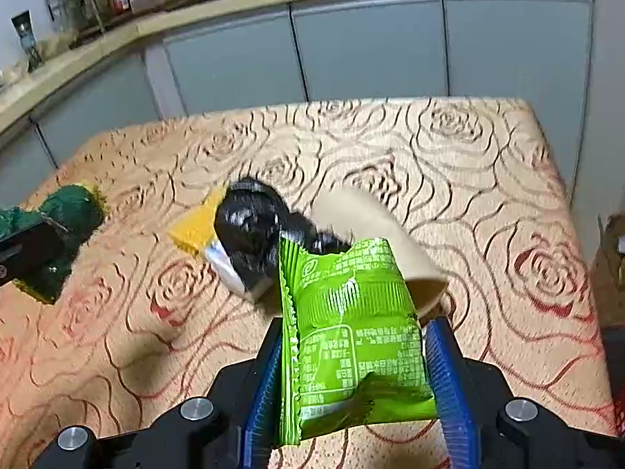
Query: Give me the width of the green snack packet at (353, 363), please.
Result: About 1.4 in, judging by the image.
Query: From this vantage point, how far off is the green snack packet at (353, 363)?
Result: Approximately 3.8 in.
